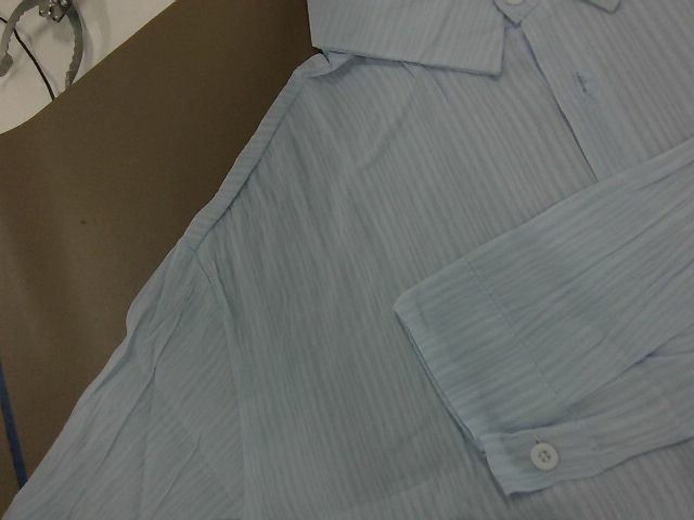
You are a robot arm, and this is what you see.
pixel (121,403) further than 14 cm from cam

yes

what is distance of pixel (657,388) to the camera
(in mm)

229 mm

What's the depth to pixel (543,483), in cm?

24.0 cm

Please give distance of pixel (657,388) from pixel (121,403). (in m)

0.322 m

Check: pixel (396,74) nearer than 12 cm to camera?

no

